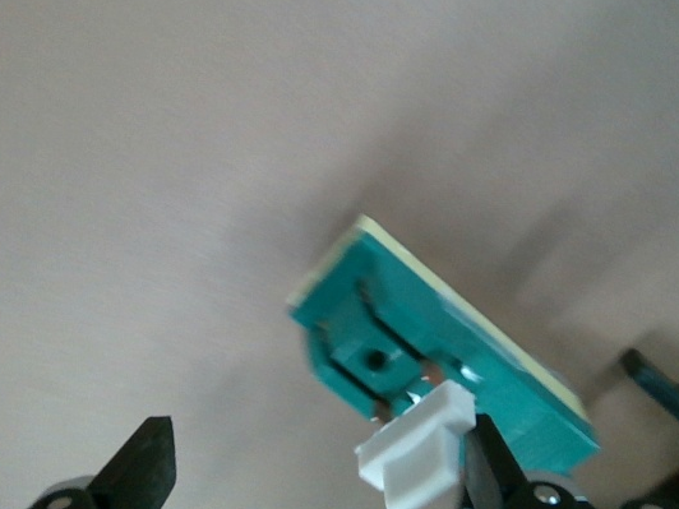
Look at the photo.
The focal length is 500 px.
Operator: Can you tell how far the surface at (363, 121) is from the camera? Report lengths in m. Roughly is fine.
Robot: 0.18 m
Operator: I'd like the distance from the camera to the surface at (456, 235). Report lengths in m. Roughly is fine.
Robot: 0.19 m
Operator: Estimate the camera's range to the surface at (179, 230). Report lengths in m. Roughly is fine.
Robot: 0.21 m
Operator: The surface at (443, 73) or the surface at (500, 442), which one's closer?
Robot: The surface at (500, 442)
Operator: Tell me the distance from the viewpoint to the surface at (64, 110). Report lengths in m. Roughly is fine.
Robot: 0.20 m
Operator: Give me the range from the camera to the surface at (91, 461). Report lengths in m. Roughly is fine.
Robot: 0.26 m
